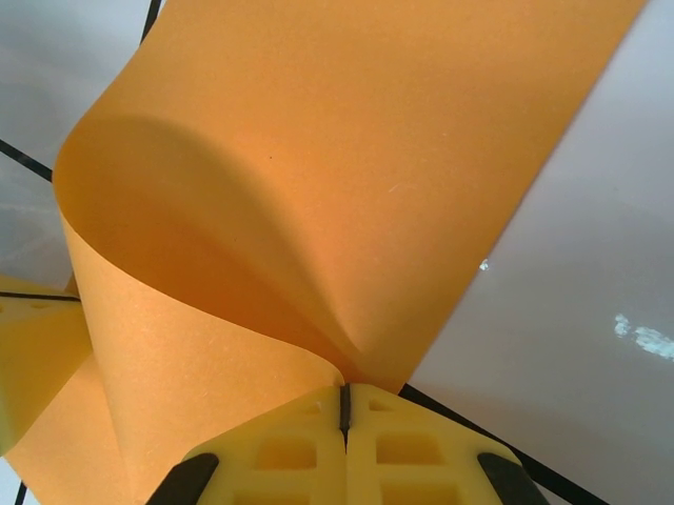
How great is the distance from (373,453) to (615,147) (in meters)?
0.07

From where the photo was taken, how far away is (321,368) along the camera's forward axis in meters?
0.10

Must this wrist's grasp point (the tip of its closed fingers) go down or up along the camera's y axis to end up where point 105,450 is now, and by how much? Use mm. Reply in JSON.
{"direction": "down", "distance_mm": 28}

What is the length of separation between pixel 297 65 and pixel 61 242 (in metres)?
0.10

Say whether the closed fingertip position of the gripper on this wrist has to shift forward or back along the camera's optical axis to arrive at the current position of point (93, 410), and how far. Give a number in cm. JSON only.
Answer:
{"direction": "forward", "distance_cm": 4.0}

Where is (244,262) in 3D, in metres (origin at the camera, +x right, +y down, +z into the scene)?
(-0.023, 0.001, 0.103)

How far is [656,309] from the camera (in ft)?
0.24

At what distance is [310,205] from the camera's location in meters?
0.10

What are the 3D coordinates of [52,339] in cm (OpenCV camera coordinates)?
(-7.7, 2.2, 11.2)

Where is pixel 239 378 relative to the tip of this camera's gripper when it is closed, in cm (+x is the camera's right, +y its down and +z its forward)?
(-2.6, -0.5, 0.8)

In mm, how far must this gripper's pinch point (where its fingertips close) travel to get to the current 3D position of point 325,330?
18

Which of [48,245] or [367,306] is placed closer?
[367,306]

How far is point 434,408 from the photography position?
0.09 metres

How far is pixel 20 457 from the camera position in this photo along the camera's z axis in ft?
0.49

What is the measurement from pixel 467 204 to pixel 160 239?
0.08m

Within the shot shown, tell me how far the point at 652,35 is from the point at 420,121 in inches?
1.61

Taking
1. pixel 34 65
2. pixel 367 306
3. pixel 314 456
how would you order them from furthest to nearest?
pixel 34 65
pixel 367 306
pixel 314 456

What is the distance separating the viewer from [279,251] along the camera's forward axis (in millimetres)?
99

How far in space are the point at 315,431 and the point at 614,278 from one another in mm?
60

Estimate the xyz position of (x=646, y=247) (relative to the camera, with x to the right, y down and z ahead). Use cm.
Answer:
(5.4, -0.2, 7.2)

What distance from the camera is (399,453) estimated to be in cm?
7.2

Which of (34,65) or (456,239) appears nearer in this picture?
(456,239)

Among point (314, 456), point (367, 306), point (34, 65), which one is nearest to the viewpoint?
point (314, 456)

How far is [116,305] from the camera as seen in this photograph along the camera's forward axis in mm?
98

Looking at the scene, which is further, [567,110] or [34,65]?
[34,65]

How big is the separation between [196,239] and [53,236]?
6.6 centimetres

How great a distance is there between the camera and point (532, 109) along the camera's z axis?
7.8 cm
